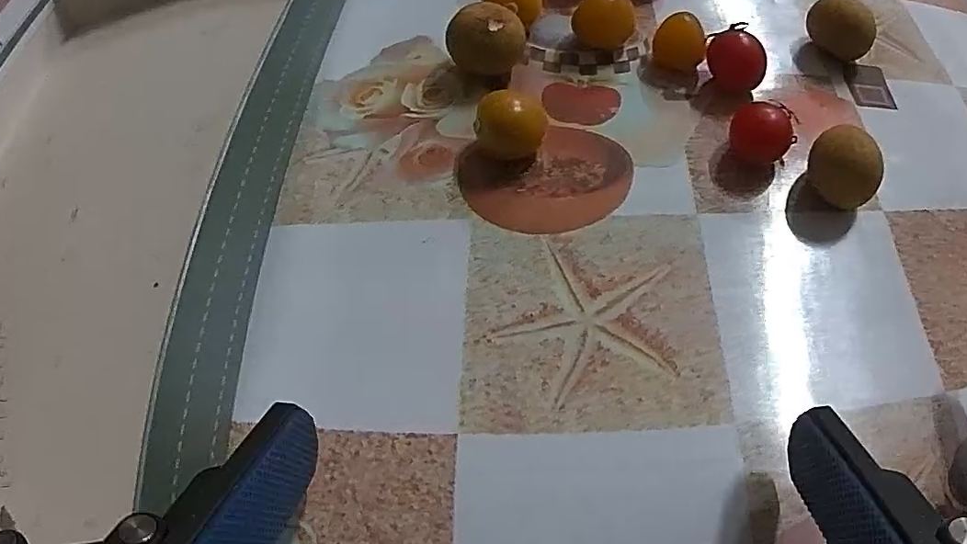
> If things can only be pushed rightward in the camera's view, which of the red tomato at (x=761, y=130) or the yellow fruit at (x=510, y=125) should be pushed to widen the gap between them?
the red tomato
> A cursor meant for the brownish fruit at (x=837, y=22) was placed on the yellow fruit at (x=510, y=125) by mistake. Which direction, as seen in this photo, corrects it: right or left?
right
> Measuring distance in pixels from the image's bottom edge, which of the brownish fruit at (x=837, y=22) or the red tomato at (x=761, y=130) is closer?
the red tomato
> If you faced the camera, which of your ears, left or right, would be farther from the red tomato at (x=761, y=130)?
right
